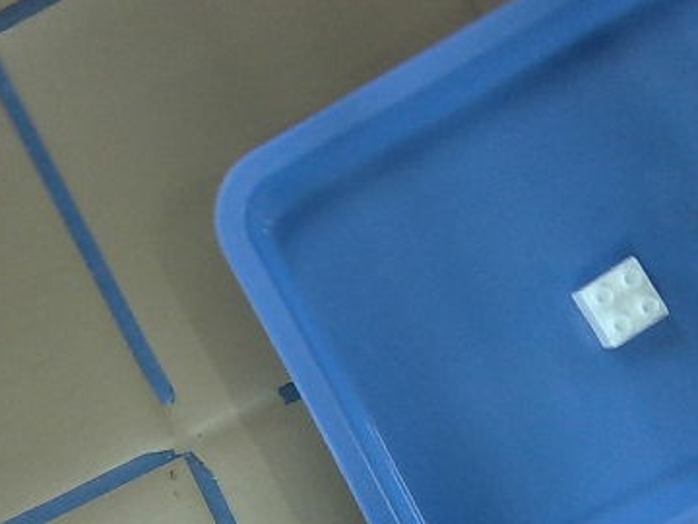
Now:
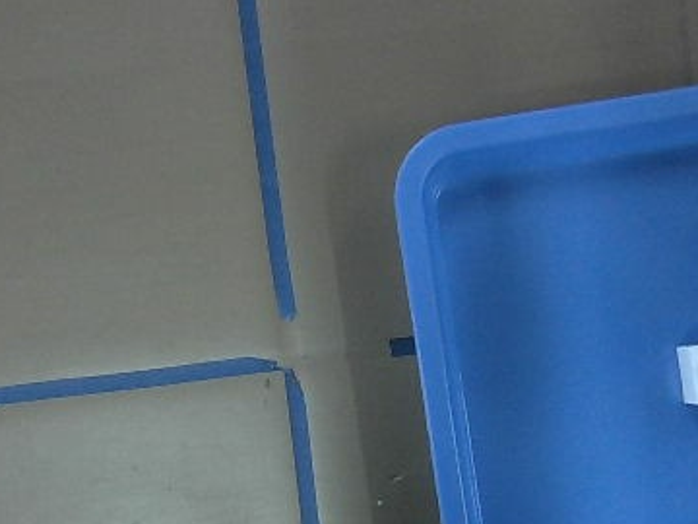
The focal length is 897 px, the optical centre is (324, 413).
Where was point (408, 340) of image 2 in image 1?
[290, 385]
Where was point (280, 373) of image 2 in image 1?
[180, 460]
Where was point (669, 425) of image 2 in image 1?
[595, 377]
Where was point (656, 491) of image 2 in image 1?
[606, 453]
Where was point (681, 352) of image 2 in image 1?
[576, 298]
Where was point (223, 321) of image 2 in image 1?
[106, 426]
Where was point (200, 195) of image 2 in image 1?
[41, 309]
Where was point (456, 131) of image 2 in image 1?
[261, 159]
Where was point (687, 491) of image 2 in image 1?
[638, 442]
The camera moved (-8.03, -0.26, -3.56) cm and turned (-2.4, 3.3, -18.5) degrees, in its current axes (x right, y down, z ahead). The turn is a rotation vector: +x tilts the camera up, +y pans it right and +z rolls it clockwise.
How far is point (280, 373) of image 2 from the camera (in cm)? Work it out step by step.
In image 1: (180, 460)
Lens distortion: small
Without the rotation = (180, 460) rotated by (2.4, -3.3, 18.5) degrees = (126, 366)
Parallax in x = 126 − 280 = -154 px
Pixels from centre = 126 − 324 = -198 px
Depth = (focal length × move right − pixels from centre × move ahead) ÷ parallax = (897 × (-8.03) − (-198) × (-3.56)) ÷ (-154) = (-7202.91 − 704.88) ÷ (-154) = -7907.79 ÷ (-154) = 51.3 cm
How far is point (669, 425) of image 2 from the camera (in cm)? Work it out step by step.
In image 1: (595, 377)
Lens distortion: small
Without the rotation = (595, 377) rotated by (2.4, -3.3, 18.5) degrees = (544, 419)
Parallax in x = 544 − 669 = -125 px
Pixels from centre = 544 − 324 = 220 px
Depth = (focal length × move right − pixels from centre × move ahead) ÷ parallax = (897 × (-8.03) − 220 × (-3.56)) ÷ (-125) = (-7202.91 − (-783.2)) ÷ (-125) = -6419.71 ÷ (-125) = 51.4 cm
